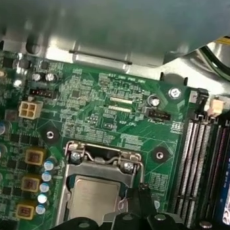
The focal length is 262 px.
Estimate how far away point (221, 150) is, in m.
0.174
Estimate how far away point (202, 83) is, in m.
0.187
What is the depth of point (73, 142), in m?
0.174
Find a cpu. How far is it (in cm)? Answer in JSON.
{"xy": [97, 195], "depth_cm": 17.2}
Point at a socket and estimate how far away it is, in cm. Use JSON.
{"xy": [103, 159], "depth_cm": 17.2}
